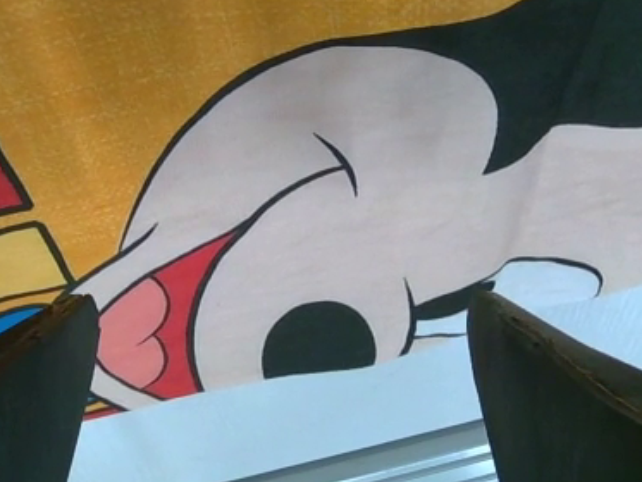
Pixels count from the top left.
which one is more distant the spot at pixel x=286, y=450 or the spot at pixel x=522, y=61
the spot at pixel x=286, y=450

which one is more distant the spot at pixel x=95, y=7 or the spot at pixel x=33, y=200
the spot at pixel x=33, y=200

which one is more distant the spot at pixel x=560, y=119 or the spot at pixel x=174, y=398
the spot at pixel x=174, y=398

Estimate how far from the lens the spot at pixel x=405, y=295 is. [cm]
23.1 cm

Compute the norm of the vector from the spot at pixel x=174, y=398 to the spot at pixel x=286, y=450. [cm]
7.8 cm

What's the length of the vector from the spot at pixel x=522, y=61 to the spot at pixel x=33, y=200 in cm?
12.6 cm

I'd like to know the distance between the spot at pixel x=95, y=7 and the spot at pixel x=405, y=295. [cm]
14.1 cm

